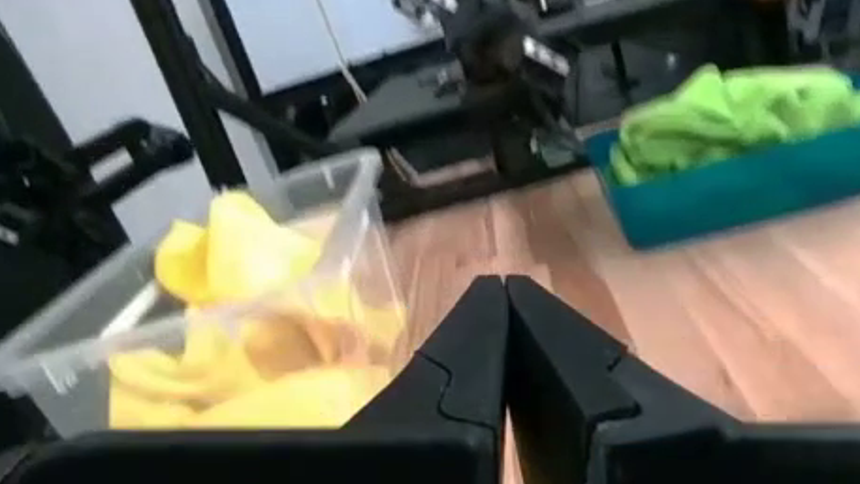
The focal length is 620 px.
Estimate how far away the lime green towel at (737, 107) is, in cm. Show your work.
Physical size ≈ 20.6 cm
Opposite edges: (619, 138), (848, 79)
Size in the image = √((848 − 619)² + (138 − 79)²) = 236 px
Distance from the camera = focal length × physical size / size in the image = 620 × 20.6 / 236 = 54.1 cm
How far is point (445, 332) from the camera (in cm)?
8.1
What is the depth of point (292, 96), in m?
3.58
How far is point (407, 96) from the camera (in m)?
1.43
